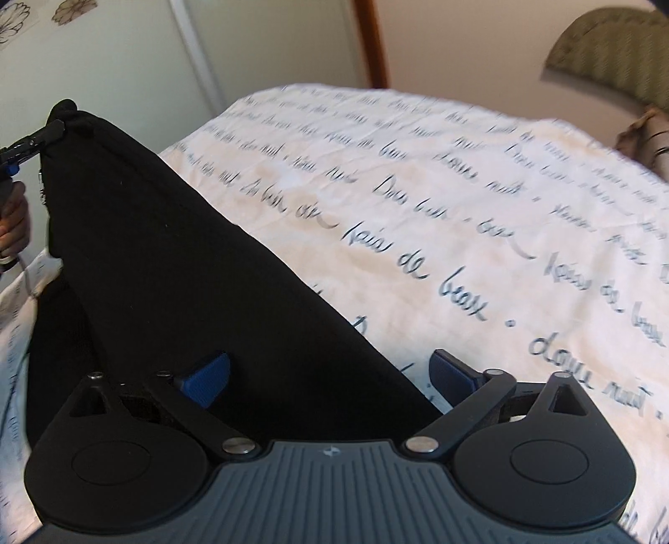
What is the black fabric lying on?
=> A bed with a white sheet with blue handwriting print
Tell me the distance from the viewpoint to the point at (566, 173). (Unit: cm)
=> 24.5 centimeters
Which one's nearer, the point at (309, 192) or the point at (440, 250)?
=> the point at (440, 250)
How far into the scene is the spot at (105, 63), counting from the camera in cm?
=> 50.9 centimeters
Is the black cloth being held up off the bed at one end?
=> Yes, at the left
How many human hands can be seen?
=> One
